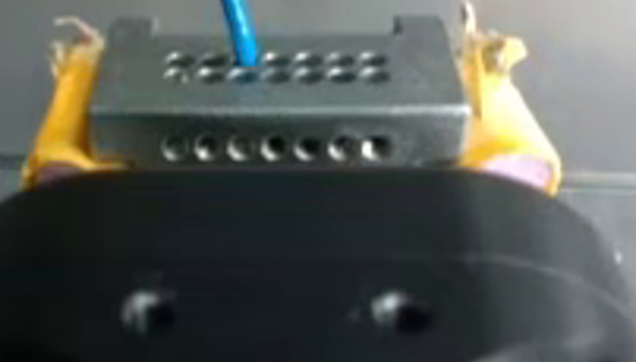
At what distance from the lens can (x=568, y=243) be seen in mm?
90

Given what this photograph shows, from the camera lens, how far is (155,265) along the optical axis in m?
0.082

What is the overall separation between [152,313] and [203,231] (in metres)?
0.010

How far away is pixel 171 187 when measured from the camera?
0.092 m

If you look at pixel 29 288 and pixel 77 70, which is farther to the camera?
pixel 77 70

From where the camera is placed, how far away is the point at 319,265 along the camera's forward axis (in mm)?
82

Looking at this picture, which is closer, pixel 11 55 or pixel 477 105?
pixel 477 105

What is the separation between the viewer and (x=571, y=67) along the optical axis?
238 millimetres

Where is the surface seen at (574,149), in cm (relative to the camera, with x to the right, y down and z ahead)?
(6.4, -0.8, 24.3)

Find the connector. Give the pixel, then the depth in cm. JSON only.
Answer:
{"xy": [269, 102], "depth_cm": 11.9}

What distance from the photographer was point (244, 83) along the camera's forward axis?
12.4cm

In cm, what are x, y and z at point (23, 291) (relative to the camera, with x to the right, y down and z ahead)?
(-2.5, 0.9, 7.9)

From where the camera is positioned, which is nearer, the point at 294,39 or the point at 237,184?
the point at 237,184

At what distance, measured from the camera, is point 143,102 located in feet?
0.391

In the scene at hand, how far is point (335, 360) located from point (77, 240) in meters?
0.028

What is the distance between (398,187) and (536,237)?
0.014 metres

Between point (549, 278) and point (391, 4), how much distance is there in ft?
0.535

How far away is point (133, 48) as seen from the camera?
0.430 feet
